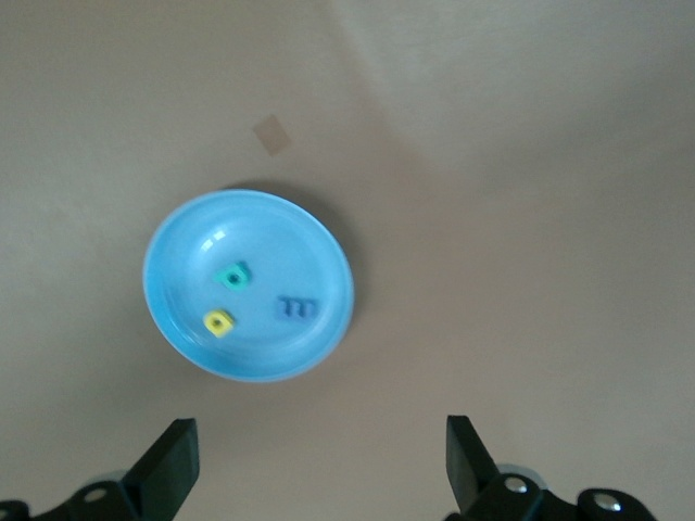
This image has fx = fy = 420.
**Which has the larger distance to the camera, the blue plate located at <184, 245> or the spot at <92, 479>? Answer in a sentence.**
It would be the spot at <92, 479>.

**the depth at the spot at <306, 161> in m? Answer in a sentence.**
It's about 0.385 m away.

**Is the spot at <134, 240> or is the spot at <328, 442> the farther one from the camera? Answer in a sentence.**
That would be the spot at <328, 442>.

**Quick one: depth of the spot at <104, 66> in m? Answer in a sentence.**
It's about 0.357 m away.

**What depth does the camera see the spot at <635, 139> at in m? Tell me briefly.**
Looks like 0.381 m.

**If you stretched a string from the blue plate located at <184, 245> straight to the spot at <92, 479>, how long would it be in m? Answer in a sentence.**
The distance is about 0.343 m.

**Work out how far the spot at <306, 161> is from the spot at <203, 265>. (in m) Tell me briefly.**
0.145 m or so.

